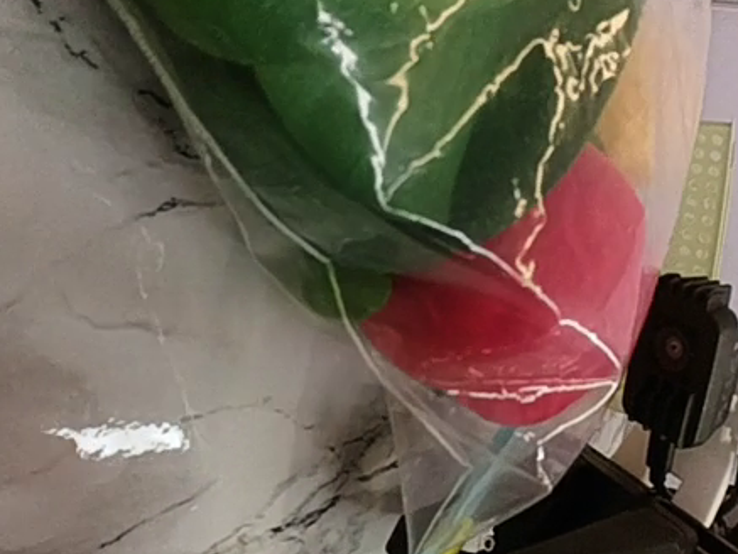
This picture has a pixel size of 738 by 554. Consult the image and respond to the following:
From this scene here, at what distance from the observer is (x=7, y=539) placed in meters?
0.083

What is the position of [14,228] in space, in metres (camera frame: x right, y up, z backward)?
(-0.058, 0.009, -0.082)

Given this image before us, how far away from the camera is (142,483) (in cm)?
10.9

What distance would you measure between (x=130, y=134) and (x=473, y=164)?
61 mm

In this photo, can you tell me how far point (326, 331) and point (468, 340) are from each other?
0.056m

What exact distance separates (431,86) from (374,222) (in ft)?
0.069

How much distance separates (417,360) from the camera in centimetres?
11.2

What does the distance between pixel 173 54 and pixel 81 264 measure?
0.143 ft

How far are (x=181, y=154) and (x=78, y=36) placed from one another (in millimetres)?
32

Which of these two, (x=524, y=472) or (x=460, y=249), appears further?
(x=524, y=472)

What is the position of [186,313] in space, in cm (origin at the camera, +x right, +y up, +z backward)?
(-3.8, -0.7, -11.4)

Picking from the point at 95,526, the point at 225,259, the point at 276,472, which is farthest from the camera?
the point at 276,472

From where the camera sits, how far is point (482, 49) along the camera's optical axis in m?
0.077

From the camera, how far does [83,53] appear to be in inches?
3.38

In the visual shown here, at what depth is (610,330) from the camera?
0.108 m

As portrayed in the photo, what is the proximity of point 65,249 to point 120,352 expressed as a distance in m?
0.023

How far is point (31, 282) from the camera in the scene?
8.5cm

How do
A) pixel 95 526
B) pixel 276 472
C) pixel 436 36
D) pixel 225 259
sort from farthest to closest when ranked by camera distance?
pixel 276 472
pixel 225 259
pixel 95 526
pixel 436 36

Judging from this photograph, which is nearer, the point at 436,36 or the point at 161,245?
the point at 436,36

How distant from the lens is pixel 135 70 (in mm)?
95

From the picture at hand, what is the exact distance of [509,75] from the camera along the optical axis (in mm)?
82

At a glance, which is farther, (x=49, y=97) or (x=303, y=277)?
(x=303, y=277)

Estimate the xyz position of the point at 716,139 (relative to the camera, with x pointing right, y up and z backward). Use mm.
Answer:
(298, 126, -423)
